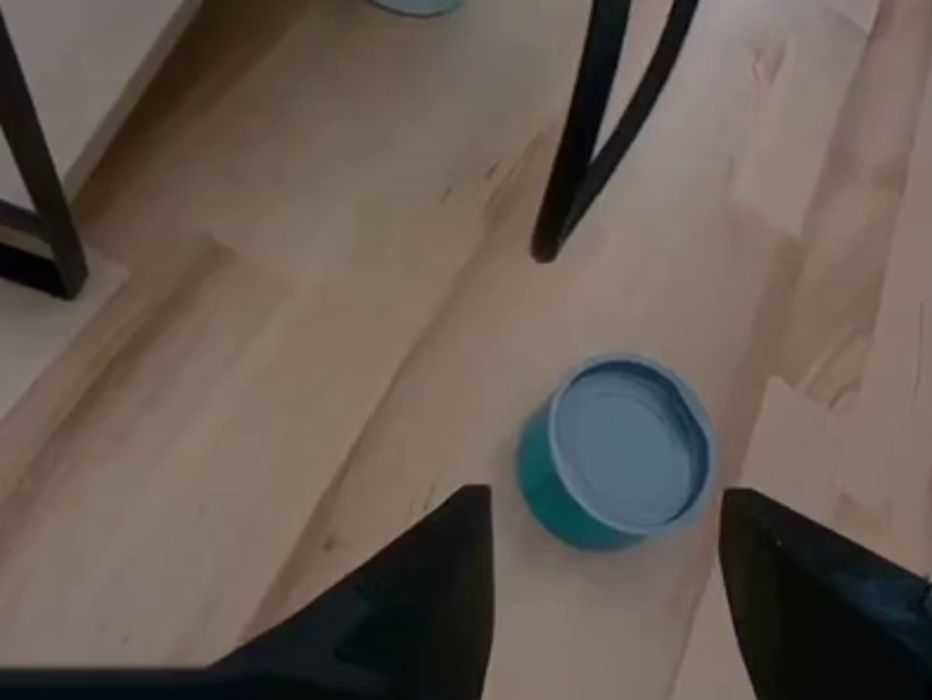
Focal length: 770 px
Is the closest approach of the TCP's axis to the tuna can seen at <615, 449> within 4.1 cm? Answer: No
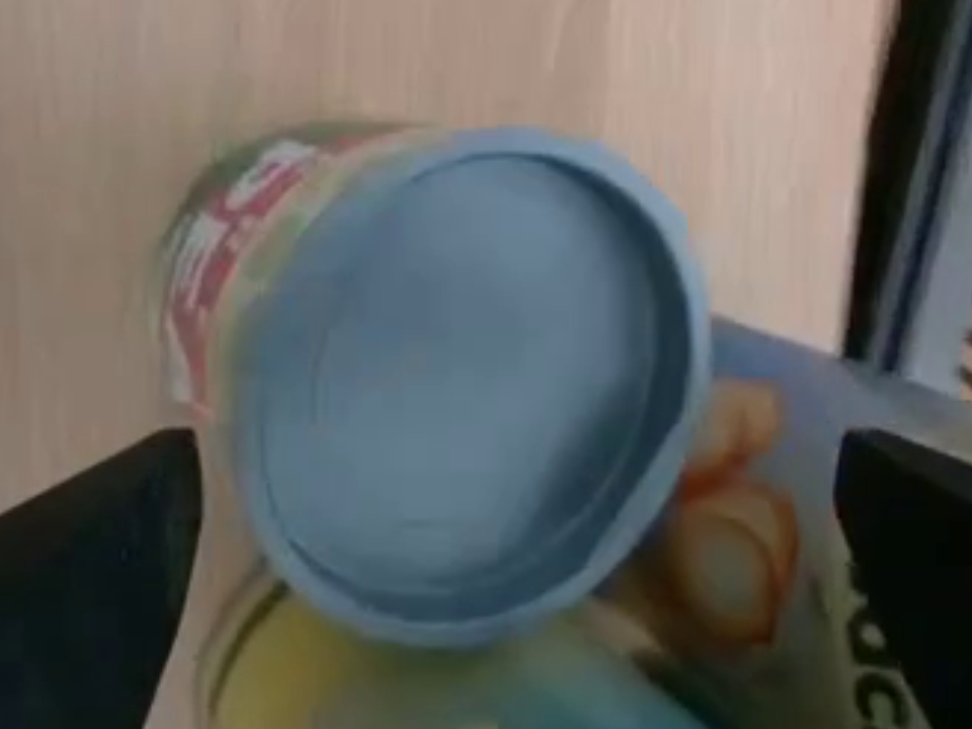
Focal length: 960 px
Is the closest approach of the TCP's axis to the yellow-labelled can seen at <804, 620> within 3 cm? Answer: No
